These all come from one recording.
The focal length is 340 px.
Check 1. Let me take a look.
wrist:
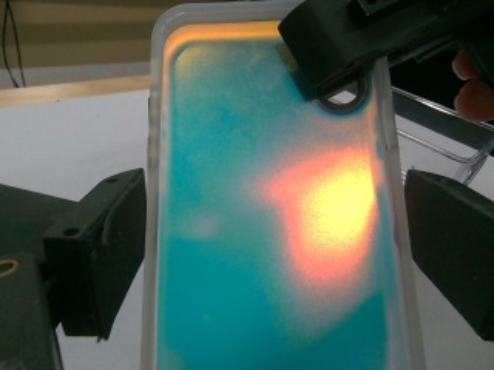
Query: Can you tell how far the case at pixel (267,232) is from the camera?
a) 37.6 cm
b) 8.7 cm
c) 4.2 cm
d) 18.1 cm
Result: b)
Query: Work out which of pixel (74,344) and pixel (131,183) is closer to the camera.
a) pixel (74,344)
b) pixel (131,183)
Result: b)
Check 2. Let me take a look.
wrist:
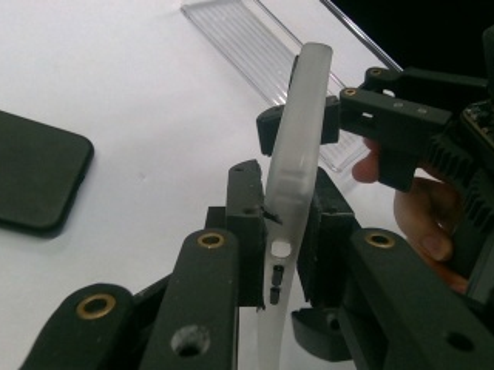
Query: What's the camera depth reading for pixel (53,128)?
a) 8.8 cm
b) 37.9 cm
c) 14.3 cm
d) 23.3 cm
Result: d)
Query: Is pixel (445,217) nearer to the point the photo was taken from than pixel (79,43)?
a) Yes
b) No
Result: a)
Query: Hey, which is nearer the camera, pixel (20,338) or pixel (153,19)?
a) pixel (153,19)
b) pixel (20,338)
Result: b)
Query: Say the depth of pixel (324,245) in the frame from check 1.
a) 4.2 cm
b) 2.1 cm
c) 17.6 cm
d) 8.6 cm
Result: d)
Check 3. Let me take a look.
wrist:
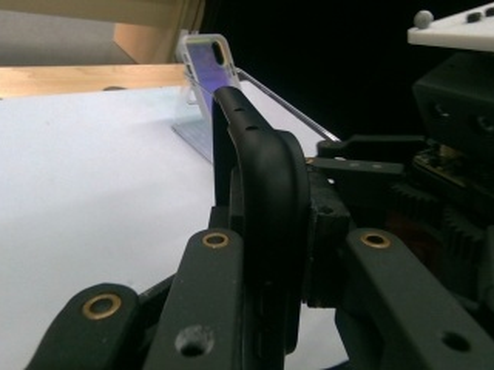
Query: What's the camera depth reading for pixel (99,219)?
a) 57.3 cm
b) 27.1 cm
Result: b)
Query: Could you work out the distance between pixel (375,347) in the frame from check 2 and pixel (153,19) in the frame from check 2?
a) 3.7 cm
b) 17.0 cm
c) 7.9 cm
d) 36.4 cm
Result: d)
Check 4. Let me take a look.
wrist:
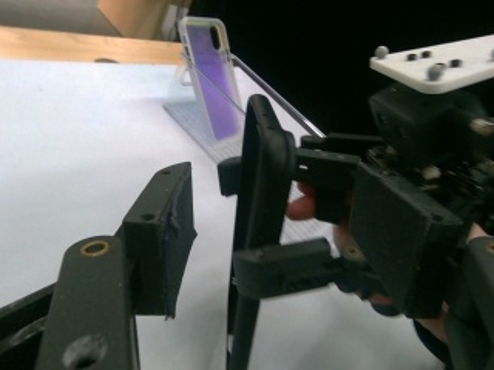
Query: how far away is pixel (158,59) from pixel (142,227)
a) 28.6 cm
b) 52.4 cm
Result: b)
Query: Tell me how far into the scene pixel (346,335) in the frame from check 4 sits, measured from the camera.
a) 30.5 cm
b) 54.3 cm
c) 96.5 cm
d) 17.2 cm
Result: a)
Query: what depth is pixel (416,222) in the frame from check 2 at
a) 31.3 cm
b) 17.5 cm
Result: b)
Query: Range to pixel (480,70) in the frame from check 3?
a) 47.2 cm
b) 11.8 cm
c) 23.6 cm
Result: b)
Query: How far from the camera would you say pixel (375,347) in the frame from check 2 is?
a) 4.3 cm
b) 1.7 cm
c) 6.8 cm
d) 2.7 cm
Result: c)
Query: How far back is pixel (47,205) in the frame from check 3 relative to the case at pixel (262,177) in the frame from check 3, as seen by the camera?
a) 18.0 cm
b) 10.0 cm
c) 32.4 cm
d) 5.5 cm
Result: a)
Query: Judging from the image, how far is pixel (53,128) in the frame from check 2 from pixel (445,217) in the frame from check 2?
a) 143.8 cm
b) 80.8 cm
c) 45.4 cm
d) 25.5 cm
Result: d)
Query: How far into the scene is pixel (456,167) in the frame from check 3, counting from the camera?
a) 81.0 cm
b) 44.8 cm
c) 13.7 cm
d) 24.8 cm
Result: c)
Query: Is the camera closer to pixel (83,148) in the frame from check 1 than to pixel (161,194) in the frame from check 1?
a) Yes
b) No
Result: b)
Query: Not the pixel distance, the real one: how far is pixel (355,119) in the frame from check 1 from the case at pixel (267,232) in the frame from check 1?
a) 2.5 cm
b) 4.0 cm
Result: b)
